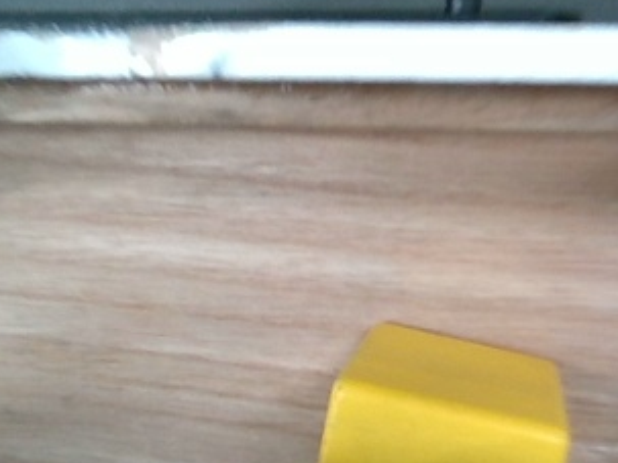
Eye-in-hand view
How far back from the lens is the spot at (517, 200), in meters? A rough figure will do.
0.20 meters.
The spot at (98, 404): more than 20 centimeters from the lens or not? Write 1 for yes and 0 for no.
1
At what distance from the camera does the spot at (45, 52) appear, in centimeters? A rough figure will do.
15 centimeters.
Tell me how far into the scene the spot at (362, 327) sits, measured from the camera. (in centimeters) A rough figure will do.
22 centimeters.
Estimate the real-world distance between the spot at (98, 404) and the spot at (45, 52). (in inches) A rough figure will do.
5 inches.
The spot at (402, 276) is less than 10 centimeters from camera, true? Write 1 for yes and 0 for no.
0
